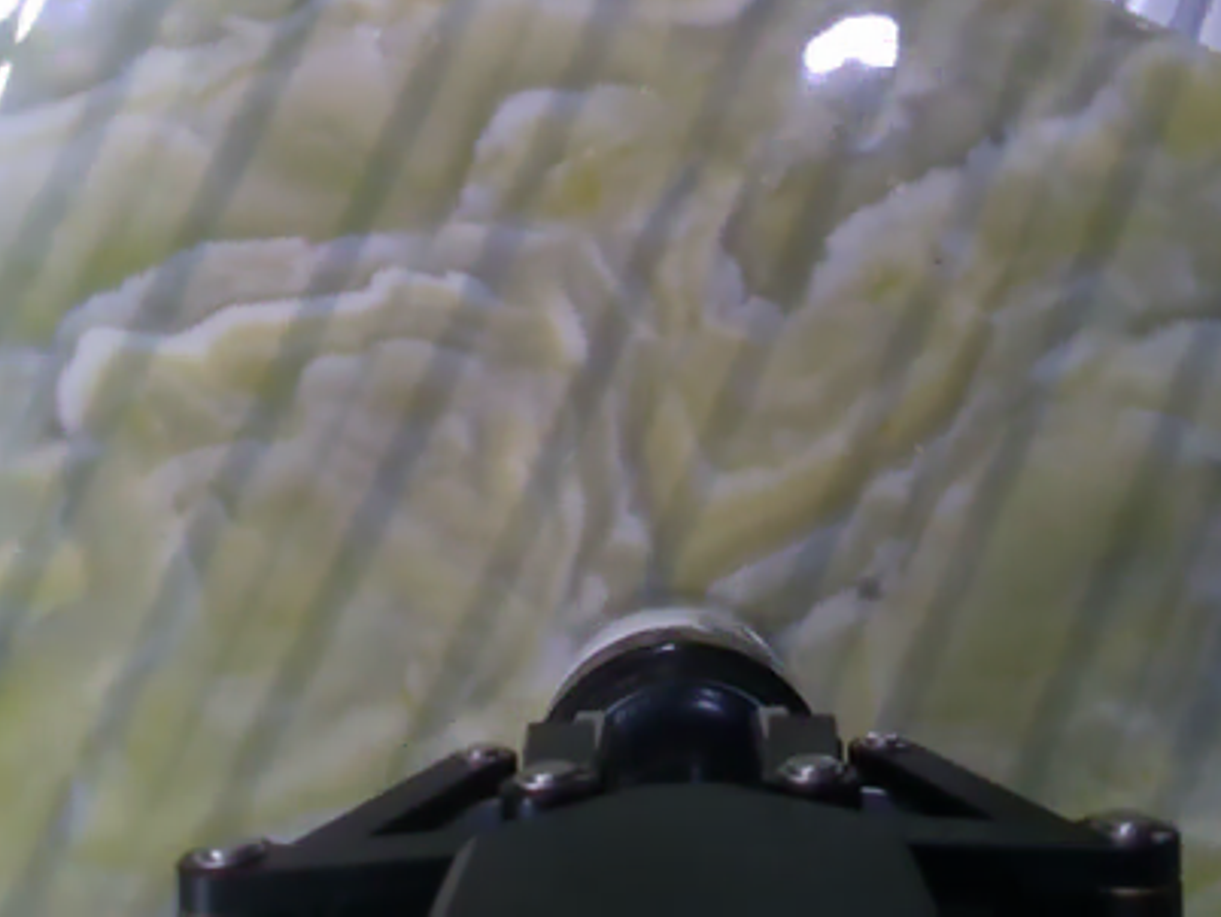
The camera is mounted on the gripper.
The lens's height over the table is 39.4 cm.
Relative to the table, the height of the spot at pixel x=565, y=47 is 0.0 cm.
